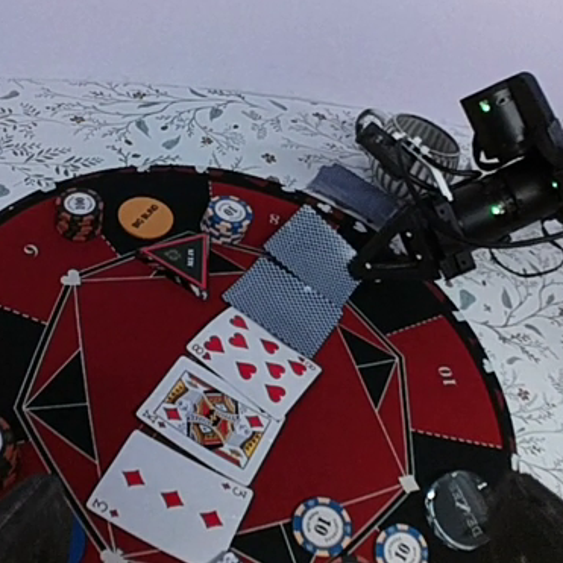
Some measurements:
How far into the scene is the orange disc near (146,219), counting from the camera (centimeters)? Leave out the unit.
43.2
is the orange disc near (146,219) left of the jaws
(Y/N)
Y.
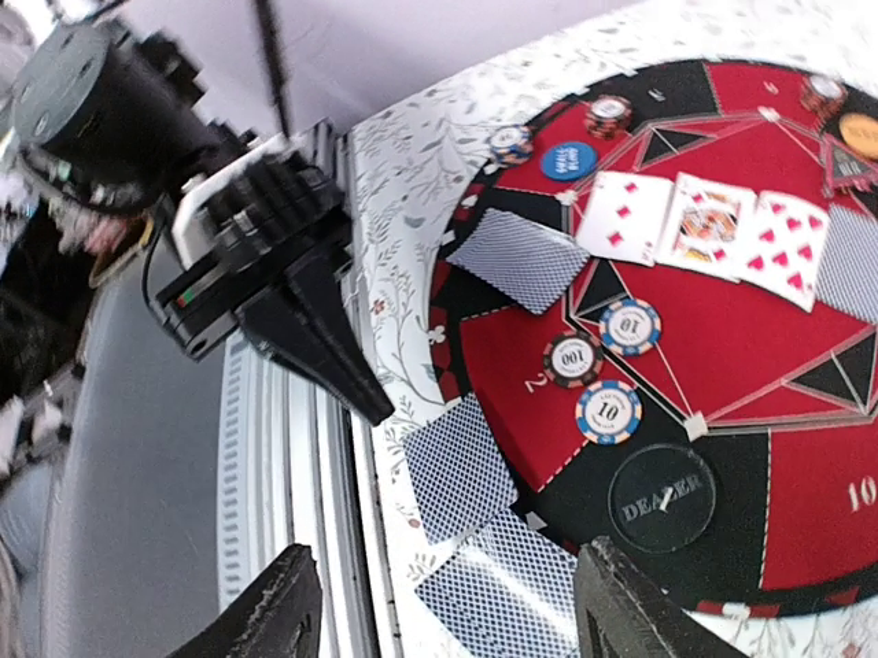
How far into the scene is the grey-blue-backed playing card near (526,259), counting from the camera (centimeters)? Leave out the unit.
34.2
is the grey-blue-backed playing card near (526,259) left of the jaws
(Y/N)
N.
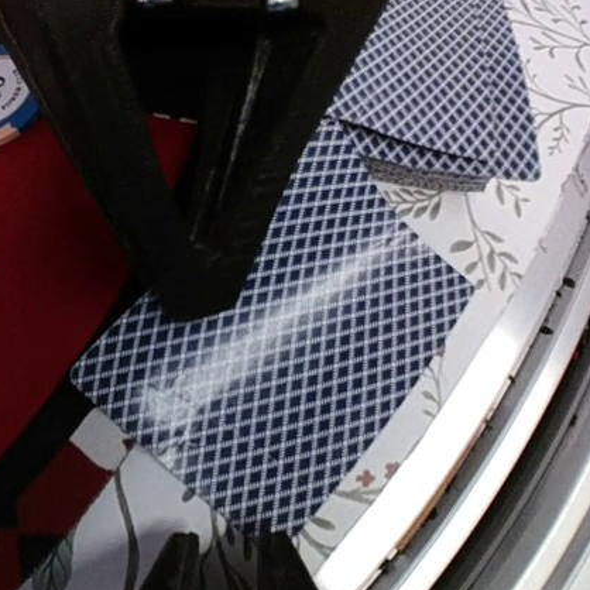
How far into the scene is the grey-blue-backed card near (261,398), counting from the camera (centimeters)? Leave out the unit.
10.4
